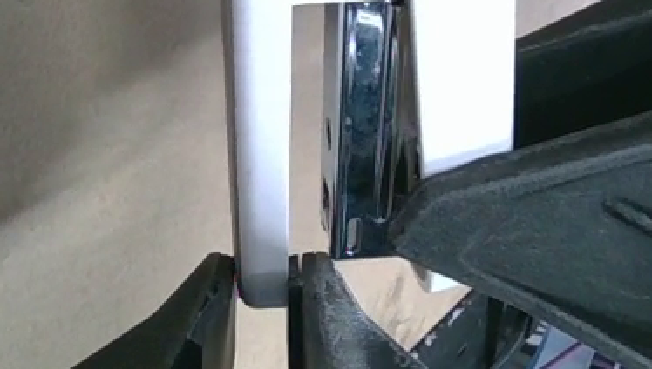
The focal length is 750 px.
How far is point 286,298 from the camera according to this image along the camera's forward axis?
0.132 meters

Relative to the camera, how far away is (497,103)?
0.121 meters

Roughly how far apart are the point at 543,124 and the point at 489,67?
0.155 feet

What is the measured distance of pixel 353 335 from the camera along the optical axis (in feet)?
0.327

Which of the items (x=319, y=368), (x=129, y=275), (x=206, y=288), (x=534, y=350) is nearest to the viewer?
(x=319, y=368)

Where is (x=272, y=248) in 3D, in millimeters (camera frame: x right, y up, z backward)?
(-9, -11, -129)

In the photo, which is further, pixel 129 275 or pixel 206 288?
pixel 129 275

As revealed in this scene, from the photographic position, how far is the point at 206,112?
18.8 centimetres

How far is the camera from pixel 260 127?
119 millimetres

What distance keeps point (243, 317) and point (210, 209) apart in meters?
0.048

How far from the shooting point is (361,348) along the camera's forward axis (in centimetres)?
9.5

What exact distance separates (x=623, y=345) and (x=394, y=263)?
7.31 inches

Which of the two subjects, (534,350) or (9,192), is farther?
(534,350)

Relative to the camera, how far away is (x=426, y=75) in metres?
0.116

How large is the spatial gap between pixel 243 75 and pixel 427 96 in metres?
0.029

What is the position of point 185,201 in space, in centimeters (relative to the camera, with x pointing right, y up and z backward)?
(-3.6, -0.4, -19.3)

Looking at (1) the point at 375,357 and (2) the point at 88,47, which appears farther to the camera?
(2) the point at 88,47

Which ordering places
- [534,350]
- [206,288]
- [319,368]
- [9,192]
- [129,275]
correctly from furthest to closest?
1. [534,350]
2. [129,275]
3. [9,192]
4. [206,288]
5. [319,368]

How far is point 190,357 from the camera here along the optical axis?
0.301 feet

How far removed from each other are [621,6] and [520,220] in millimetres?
63

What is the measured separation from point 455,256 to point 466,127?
0.84 inches

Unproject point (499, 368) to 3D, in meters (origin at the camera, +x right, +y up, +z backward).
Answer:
(0.108, -0.115, -0.479)

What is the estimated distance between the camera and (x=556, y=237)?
127 millimetres
